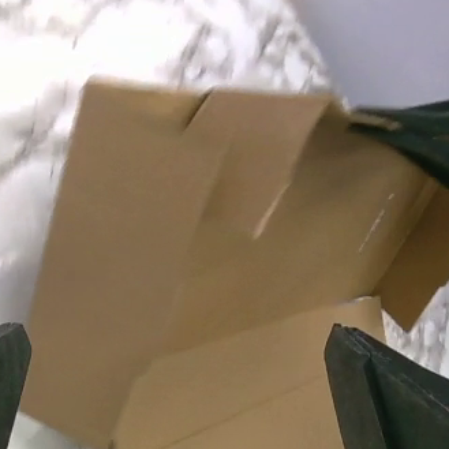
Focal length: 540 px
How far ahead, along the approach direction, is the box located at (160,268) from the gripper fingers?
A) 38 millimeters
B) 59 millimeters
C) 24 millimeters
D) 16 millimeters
B)
